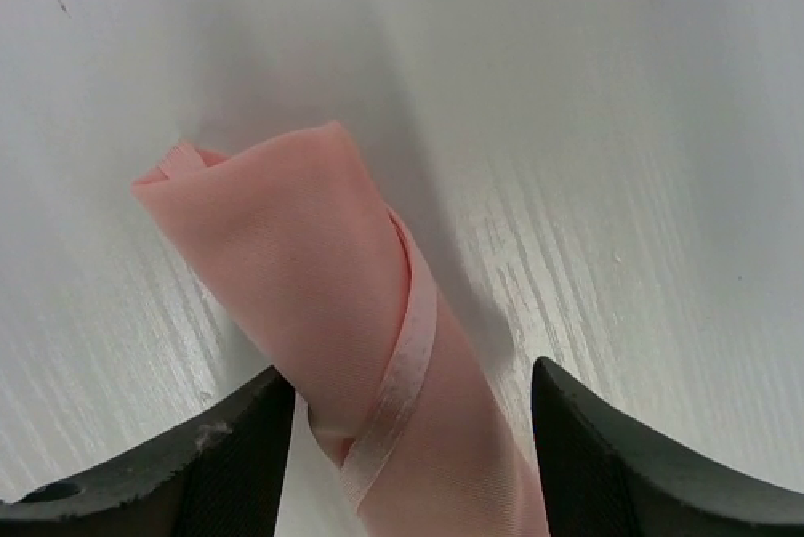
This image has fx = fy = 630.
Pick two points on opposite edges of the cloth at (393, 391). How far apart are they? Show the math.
True span ≈ 3.8 cm
Edges: (319, 441), (468, 341)
Span in the image = sqrt((468 - 319)^2 + (441 - 341)^2) = 179 px
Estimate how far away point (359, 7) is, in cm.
13.5
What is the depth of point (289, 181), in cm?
11.8
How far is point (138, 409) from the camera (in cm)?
15.1
